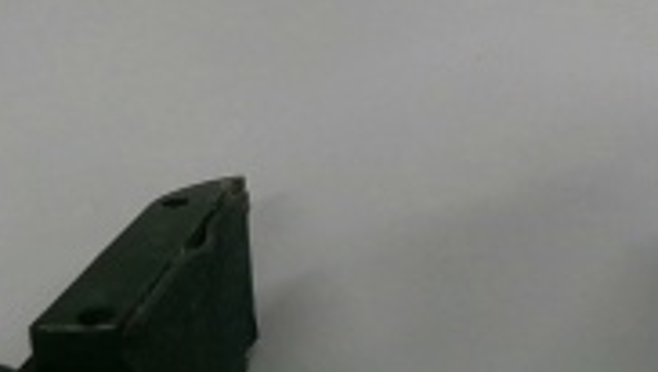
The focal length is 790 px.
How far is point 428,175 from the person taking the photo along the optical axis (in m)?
0.123

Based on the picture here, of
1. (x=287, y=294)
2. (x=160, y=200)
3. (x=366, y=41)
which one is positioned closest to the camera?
(x=160, y=200)

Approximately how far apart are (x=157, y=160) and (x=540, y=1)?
0.072m

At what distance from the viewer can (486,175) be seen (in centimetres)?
12.1

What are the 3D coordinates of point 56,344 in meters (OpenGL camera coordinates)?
(-0.022, -0.013, -0.066)

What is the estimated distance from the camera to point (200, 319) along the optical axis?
0.080 metres

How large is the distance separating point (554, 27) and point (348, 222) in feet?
0.169

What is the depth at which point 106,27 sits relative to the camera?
146 millimetres

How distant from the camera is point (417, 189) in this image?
12.2cm

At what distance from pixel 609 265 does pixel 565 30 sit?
0.045 meters

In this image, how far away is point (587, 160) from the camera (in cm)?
12.1

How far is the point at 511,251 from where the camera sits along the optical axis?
4.51 inches

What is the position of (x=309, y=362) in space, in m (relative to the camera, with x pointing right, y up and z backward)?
(-0.002, -0.025, -0.110)

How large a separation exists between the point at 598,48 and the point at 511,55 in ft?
0.050

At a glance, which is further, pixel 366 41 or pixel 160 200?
pixel 366 41

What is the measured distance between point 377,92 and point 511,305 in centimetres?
4.3

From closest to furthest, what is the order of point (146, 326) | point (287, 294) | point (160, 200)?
point (146, 326), point (160, 200), point (287, 294)

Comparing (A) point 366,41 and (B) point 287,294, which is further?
(A) point 366,41

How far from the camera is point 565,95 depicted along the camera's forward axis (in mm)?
127

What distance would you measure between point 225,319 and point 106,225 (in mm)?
45

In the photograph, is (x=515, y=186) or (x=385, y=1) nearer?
(x=515, y=186)

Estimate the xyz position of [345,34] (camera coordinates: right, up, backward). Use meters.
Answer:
(0.003, 0.027, -0.139)

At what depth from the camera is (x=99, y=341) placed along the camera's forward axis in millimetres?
65
